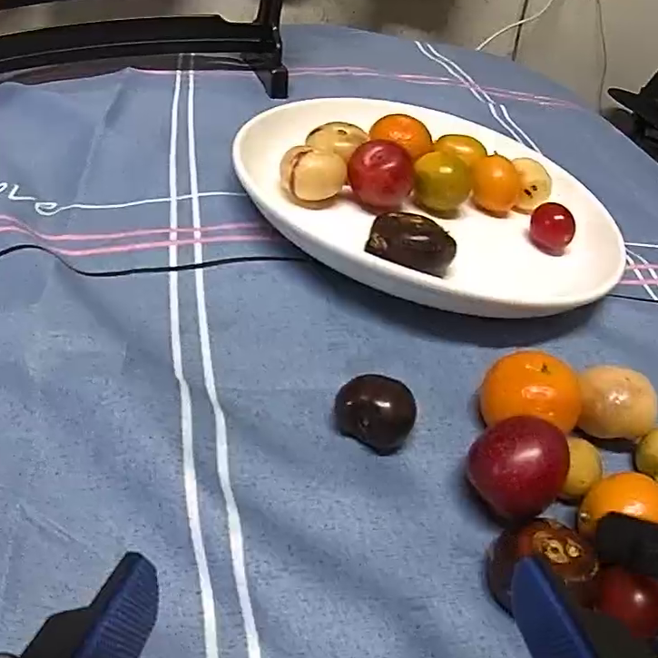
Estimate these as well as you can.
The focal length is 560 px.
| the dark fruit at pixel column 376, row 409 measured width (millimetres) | 31 |
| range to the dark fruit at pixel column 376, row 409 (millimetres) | 211 |
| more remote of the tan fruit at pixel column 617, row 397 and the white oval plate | white oval plate |
